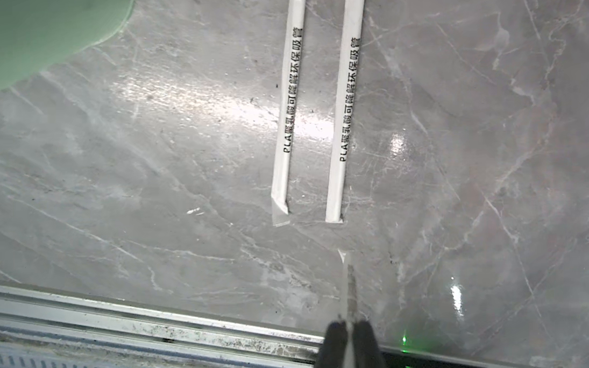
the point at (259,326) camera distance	40.1 centimeters
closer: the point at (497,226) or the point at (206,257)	the point at (497,226)
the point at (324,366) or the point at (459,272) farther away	the point at (459,272)
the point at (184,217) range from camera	33.2 centimeters
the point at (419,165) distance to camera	27.8 centimeters
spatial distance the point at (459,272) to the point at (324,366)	29.2 centimeters
